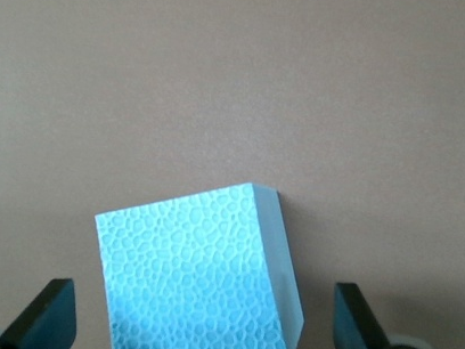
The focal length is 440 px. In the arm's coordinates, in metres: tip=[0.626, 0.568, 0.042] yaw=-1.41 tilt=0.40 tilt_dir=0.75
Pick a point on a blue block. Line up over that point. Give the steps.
Blue block: at (203, 291)
Spot straight below the gripper: (208, 291)
Gap right in the image ≈ 0.003 m
Gap up in the image ≈ 0.002 m
Image right, in the arm's axes = (cos(yaw), sin(yaw)) = (cos(-1.41), sin(-1.41)) = (0.160, -0.987)
Image up, in the arm's axes = (-sin(yaw), cos(yaw)) = (0.987, 0.160)
Move = gap right * image right + gap up * image up = 0.003 * (0.160, -0.987) + 0.002 * (0.987, 0.160) = (0.002, -0.003) m
Goal = tip + move = (0.626, 0.568) + (0.002, -0.003) = (0.628, 0.565) m
Length of the move = sqrt(0.002^2 + (-0.003)^2) = 0.004 m
Lined up to begin with (within 0.02 m)? 0.004 < 0.02, so yes
